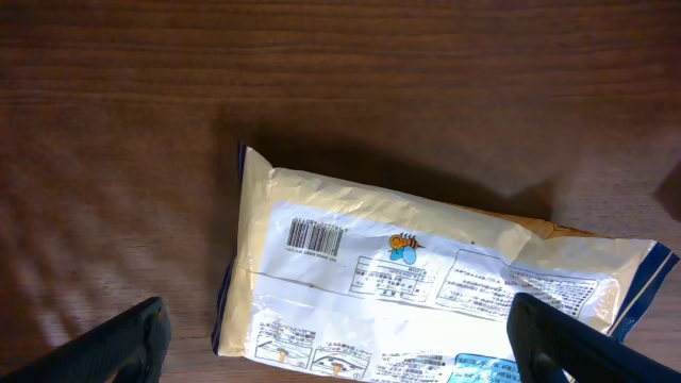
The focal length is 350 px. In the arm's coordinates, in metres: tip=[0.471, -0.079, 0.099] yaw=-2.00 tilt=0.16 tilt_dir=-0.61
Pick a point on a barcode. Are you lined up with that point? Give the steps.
Barcode: pixel (313, 235)
Where the gripper would land: (335, 219)
Gap right in the picture ≈ -0.011 m
Gap up in the picture ≈ -0.008 m
Picture right, in the arm's axes = (cos(yaw), sin(yaw)) = (cos(-2.00), sin(-2.00)) = (-0.416, -0.909)
Picture up, in the arm's axes = (-sin(yaw), cos(yaw)) = (0.909, -0.416)
Move = gap right * picture right + gap up * picture up = -0.011 * (-0.416, -0.909) + (-0.008) * (0.909, -0.416) = (-0.003, 0.013) m
Goal = tip + move = (0.471, -0.079) + (-0.003, 0.013) = (0.468, -0.066) m
Distance to move = sqrt((-0.003)^2 + 0.013^2) = 0.013 m
Lined up (within 0.02 m)? 0.013 < 0.02, so yes
